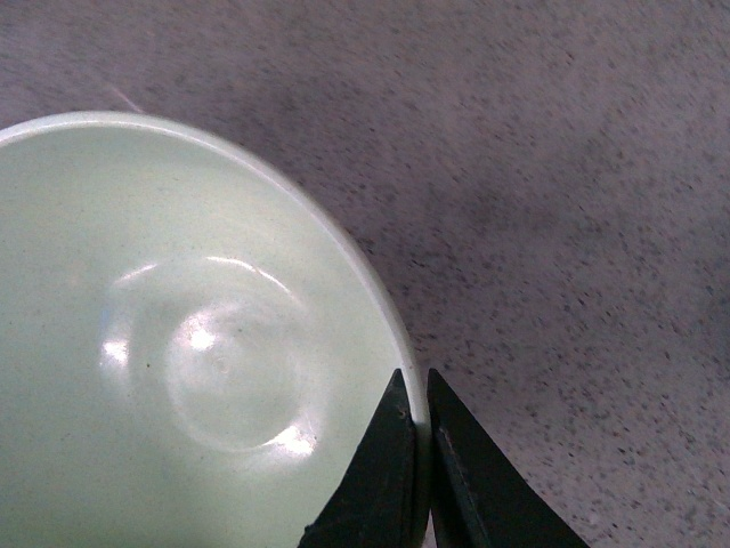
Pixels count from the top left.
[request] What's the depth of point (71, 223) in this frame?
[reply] 12.6 centimeters.
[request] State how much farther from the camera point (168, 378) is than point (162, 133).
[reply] 6.2 centimeters.
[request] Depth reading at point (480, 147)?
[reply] 23.0 centimeters.
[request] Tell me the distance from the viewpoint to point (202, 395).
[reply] 14.5 centimeters.
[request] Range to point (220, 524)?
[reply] 14.0 centimeters.
